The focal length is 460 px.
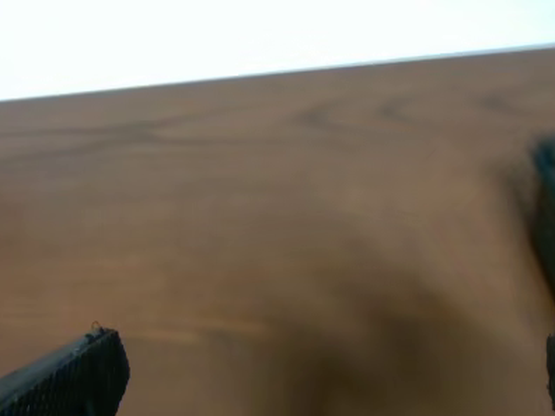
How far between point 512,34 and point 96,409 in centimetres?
56.1

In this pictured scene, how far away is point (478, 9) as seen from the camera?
18.87 inches

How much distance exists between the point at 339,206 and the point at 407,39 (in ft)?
0.812

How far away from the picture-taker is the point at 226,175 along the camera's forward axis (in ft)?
1.495

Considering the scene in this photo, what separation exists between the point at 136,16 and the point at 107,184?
201 millimetres

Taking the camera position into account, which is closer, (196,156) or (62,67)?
(196,156)

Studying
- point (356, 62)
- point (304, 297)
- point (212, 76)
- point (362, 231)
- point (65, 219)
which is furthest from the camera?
point (212, 76)

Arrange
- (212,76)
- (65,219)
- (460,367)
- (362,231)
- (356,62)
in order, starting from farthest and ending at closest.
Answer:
(212,76) → (356,62) → (65,219) → (362,231) → (460,367)

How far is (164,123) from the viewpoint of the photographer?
0.536 meters

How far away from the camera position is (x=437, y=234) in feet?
1.178

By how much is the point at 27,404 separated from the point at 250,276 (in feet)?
0.966

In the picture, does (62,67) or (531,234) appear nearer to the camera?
(531,234)

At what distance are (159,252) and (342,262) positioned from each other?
0.519 feet

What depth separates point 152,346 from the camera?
1.129 ft

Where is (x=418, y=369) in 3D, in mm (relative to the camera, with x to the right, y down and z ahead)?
(93, 106, 292)

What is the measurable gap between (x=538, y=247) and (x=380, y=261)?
0.388ft

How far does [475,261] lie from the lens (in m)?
0.335

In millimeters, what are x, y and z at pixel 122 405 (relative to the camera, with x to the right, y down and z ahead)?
(-101, 131, 318)

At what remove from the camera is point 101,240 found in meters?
0.428

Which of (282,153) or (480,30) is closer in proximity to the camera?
(282,153)

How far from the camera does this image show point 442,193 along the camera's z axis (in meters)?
0.387

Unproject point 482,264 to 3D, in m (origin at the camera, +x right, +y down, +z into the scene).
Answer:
(0.157, 0.043, 0.333)

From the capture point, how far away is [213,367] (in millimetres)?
323
